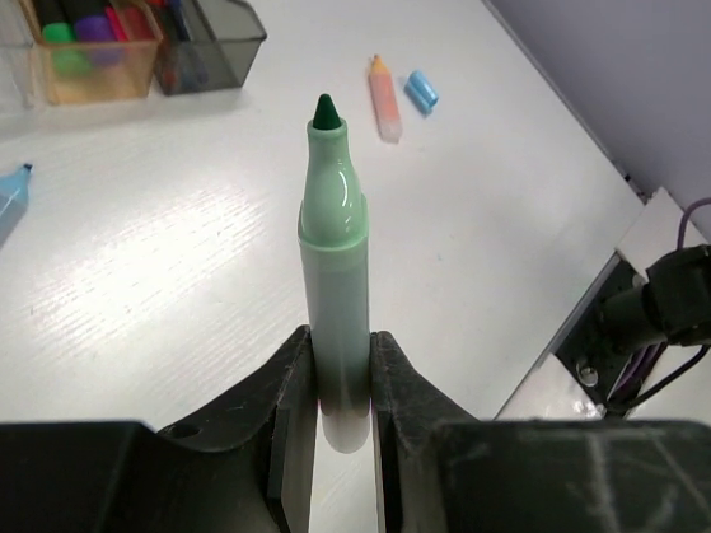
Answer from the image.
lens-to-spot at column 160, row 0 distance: 437 millimetres.
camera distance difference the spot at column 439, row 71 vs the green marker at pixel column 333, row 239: 501 millimetres.
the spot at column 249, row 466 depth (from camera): 44 millimetres.
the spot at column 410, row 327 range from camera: 437 millimetres.
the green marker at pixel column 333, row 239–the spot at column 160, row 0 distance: 441 millimetres.
